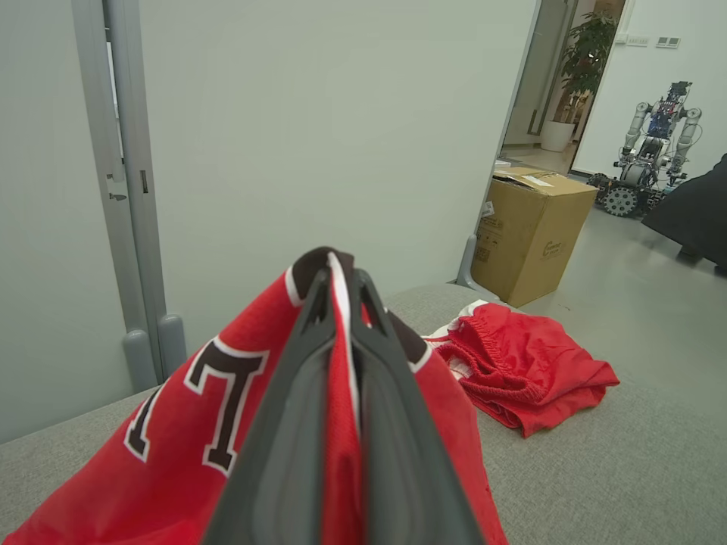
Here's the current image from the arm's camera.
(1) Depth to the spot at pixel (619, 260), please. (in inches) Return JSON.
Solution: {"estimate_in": 64.1}
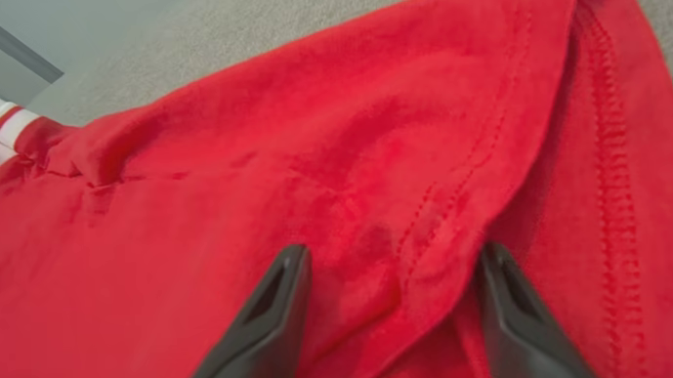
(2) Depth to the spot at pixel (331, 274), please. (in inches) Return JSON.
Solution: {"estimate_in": 4.4}
